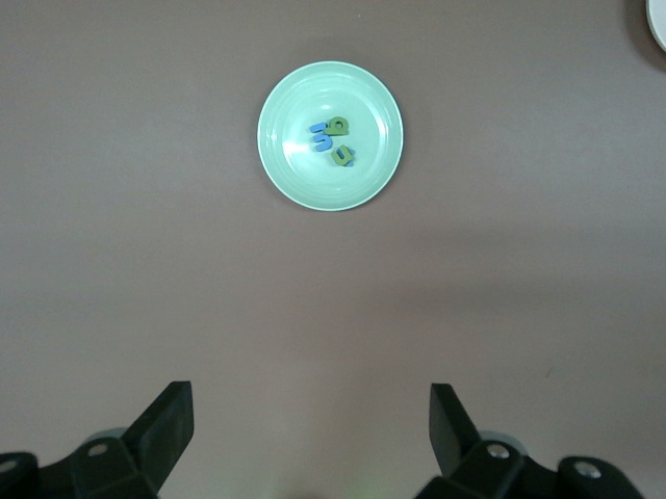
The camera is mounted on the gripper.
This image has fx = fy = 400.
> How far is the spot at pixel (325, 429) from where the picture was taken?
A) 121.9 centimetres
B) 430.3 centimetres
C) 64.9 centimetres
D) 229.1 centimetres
C
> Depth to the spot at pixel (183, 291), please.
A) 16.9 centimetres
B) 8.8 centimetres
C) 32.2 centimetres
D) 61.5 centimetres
D
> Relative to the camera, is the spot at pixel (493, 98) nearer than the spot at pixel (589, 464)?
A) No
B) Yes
A
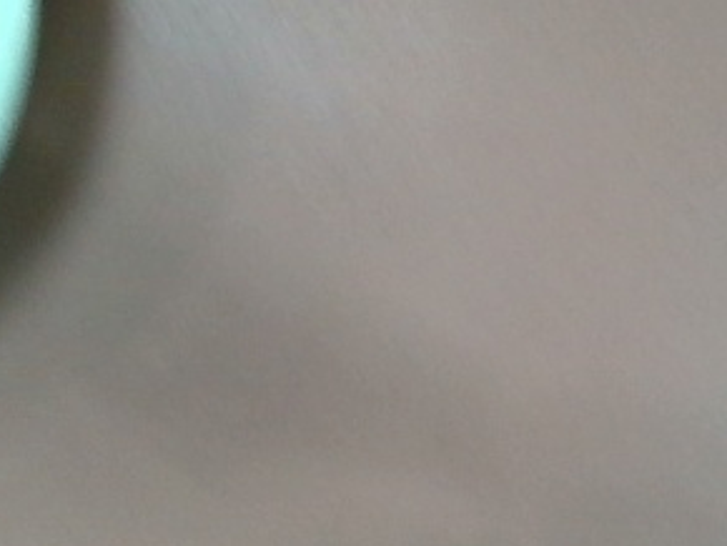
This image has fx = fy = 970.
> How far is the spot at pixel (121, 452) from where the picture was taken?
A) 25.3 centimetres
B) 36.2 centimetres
A
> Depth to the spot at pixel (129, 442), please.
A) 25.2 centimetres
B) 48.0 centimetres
A
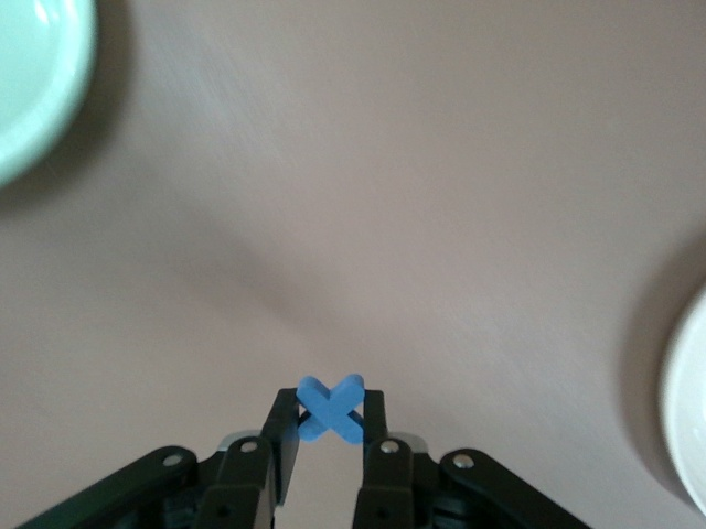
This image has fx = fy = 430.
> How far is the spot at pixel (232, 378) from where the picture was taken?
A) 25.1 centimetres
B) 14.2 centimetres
A
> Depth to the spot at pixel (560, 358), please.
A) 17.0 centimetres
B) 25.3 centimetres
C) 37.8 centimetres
B
